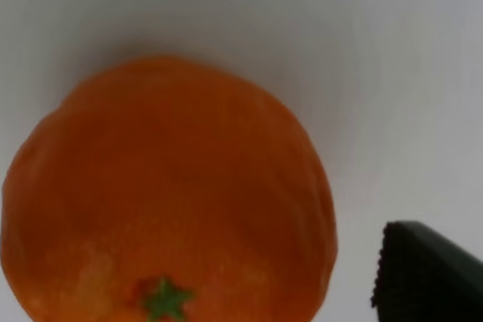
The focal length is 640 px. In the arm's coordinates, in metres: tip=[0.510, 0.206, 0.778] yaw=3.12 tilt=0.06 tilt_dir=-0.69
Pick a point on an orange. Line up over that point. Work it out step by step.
Orange: pixel (167, 193)
Where the gripper would land: (168, 247)
Error right in the image ≈ 0.000 m
Error up in the image ≈ 0.010 m
Image right, in the arm's axes = (cos(yaw), sin(yaw)) = (cos(3.12), sin(3.12)) = (-1.000, 0.022)
Image up, in the arm's axes = (-sin(yaw), cos(yaw)) = (-0.022, -1.000)
Move = error right × image right + error up × image up = 0.000 × (-1.000, 0.022) + 0.010 × (-0.022, -1.000) = (0.000, -0.010) m
Goal = tip + move = (0.510, 0.206) + (0.000, -0.010) = (0.510, 0.196) m
Length of the move = √(0.000² + (-0.010)²) = 0.010 m
Lined up before the move (within 0.02 m)? 0.010 < 0.02, so yes
